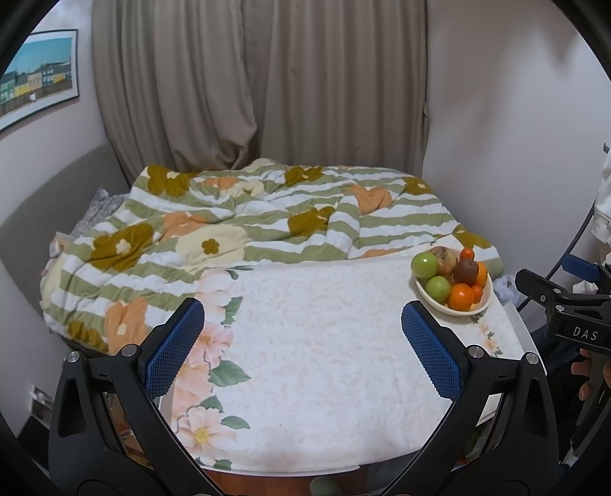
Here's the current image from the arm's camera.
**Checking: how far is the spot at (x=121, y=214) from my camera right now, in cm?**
~87.3 cm.

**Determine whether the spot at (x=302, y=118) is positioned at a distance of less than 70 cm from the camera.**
No.

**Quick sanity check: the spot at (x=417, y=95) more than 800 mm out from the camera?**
Yes.

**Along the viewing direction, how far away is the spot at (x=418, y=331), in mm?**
~91 mm.

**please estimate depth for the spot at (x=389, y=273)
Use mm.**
~481 mm.

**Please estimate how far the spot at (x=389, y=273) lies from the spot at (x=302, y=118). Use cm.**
~120.7 cm.

